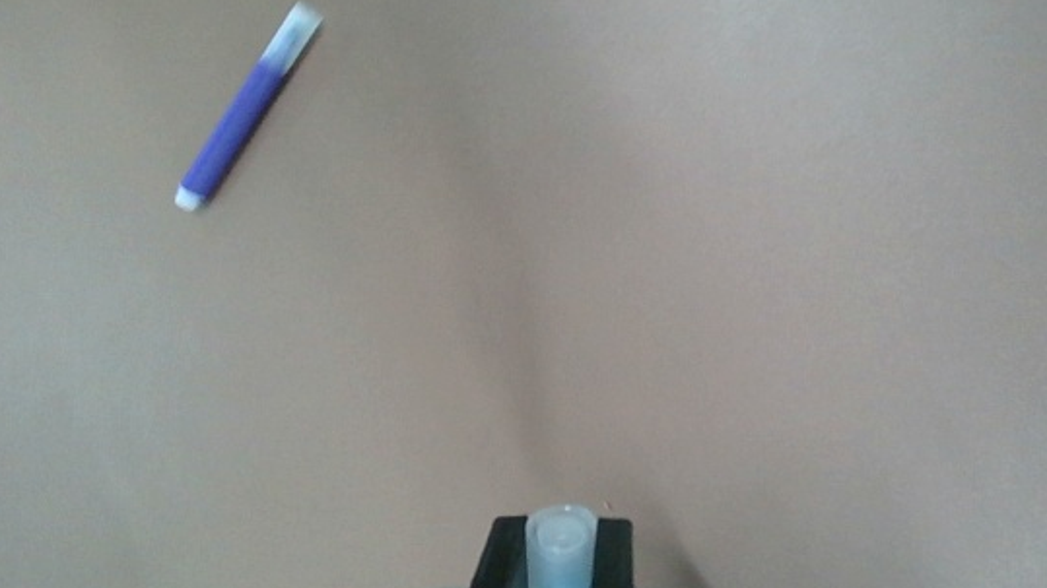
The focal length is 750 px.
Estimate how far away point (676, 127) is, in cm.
36.6
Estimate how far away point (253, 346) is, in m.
0.433
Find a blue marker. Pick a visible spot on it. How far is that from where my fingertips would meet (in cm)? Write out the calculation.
Where the fingertips would meet: at (567, 567), depth ~ 16.4 cm
Blue marker: at (269, 76), depth ~ 41.2 cm
Ahead = object depth - fingertip depth = 41.2 - 16.4 = 24.8 cm
Right of the fingertips ~ -18.1 cm
Down from the fingertips ~ -18.0 cm
Total distance = sqrt(ahead**2 + right**2 + down**2) = sqrt(24.8**2 + (-18.1)**2 + (-18.0)**2) = 35.6 cm
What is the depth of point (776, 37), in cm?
35.3
